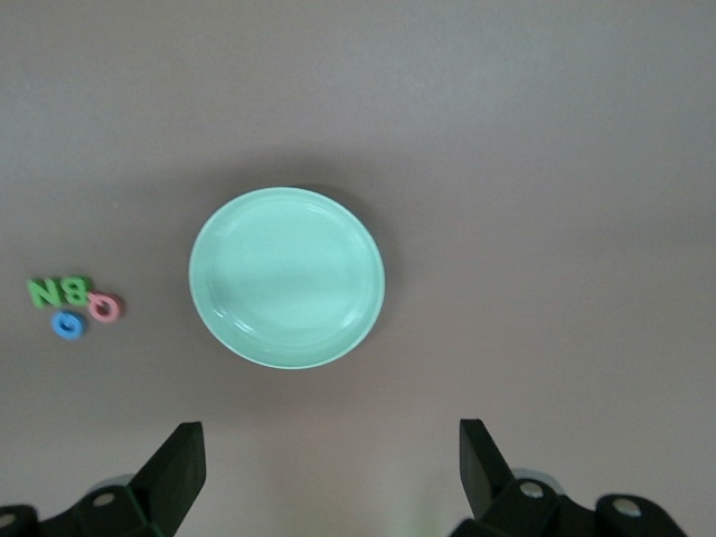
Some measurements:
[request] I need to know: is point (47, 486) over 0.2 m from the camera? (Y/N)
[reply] Y
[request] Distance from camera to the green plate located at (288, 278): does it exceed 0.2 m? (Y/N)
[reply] Y
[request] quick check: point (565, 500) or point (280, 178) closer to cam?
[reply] Point (565, 500)
